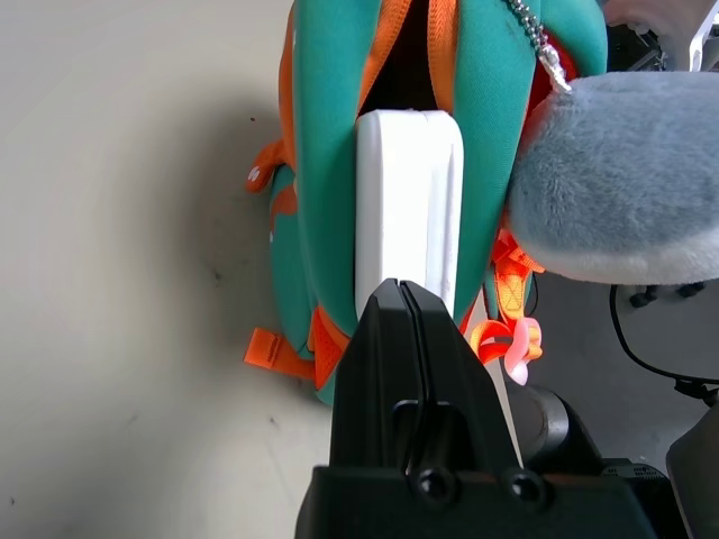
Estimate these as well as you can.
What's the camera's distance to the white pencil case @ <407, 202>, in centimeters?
around 14.1 centimeters
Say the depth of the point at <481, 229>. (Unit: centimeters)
around 15.5 centimeters
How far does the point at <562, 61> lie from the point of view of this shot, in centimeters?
around 14.4 centimeters
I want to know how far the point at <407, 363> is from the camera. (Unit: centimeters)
around 9.0 centimeters
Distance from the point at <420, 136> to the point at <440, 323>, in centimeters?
around 6.4 centimeters
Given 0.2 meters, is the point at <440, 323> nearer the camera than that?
yes
